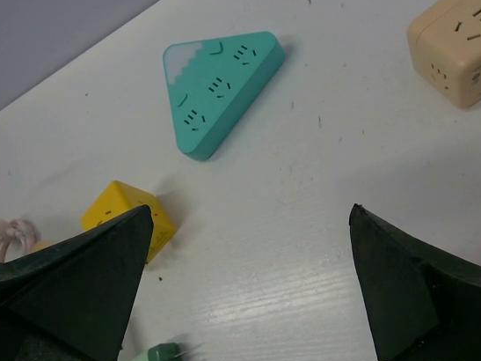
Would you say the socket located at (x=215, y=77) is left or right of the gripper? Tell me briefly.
The socket located at (x=215, y=77) lies to the gripper's left.
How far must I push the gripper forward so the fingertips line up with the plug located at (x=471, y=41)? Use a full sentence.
Only counting the approach direction, the plug located at (x=471, y=41) is forward of the fingertip plane by 12.3 cm.
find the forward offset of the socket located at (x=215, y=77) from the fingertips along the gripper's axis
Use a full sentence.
Ignoring sideways offset, the socket located at (x=215, y=77) is ahead of the fingertips along the tool axis by 22.0 cm.
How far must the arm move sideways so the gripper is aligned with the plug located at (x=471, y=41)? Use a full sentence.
Measured sideways from the fingers, the position of the plug located at (x=471, y=41) is 13.9 cm to the right.
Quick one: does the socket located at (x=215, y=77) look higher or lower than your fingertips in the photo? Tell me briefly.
In the photo, the socket located at (x=215, y=77) appears higher than the fingertips.
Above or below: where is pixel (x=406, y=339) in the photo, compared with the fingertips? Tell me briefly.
In the photo, pixel (x=406, y=339) is below the fingertips.
